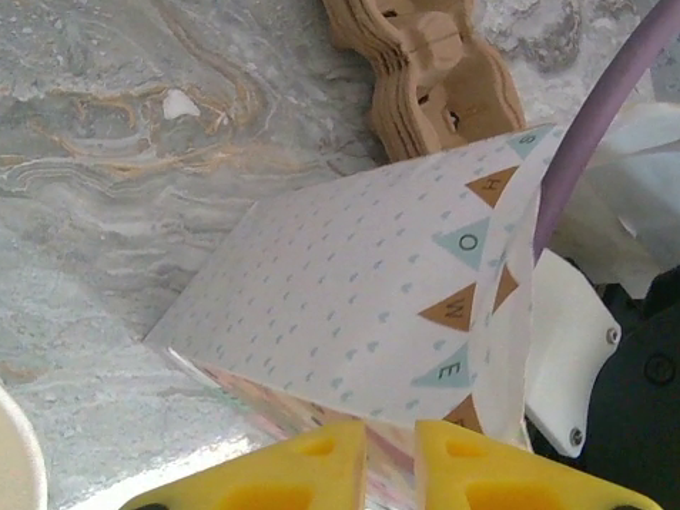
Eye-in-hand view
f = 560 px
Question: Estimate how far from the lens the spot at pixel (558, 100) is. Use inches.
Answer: I'd estimate 21.3 in.

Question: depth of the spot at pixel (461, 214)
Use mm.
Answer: About 157 mm from the camera.

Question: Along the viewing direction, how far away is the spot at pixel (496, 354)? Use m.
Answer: About 0.116 m from the camera.

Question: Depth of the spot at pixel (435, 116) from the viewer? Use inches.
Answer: 16.0 in or so.

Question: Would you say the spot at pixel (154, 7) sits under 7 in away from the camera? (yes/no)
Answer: No

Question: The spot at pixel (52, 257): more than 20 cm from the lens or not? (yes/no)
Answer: Yes

